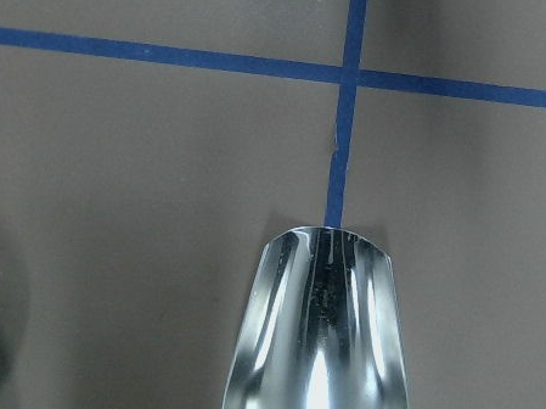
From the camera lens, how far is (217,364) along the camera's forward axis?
0.332 metres

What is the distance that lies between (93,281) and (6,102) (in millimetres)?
115

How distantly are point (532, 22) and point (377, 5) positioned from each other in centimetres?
9.3

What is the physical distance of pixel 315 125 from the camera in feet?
1.090

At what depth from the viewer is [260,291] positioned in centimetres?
31.3

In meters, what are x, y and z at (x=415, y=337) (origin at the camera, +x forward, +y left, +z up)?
(0.330, -0.085, -0.080)

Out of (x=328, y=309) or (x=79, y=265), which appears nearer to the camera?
(x=328, y=309)

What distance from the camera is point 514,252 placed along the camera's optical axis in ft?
1.074

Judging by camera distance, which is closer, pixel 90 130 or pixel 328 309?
pixel 328 309

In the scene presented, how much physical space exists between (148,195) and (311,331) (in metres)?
0.123

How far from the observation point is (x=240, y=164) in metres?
0.333

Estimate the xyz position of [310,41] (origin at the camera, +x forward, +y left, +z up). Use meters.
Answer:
(0.333, -0.022, 0.095)

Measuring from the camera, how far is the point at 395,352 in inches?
12.23

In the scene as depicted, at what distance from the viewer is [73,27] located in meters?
0.337

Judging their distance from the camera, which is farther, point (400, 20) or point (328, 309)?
point (400, 20)

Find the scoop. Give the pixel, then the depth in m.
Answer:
(313, 399), 0.299 m

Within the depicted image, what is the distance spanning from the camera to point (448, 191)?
0.329 meters

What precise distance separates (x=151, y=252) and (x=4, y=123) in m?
0.113
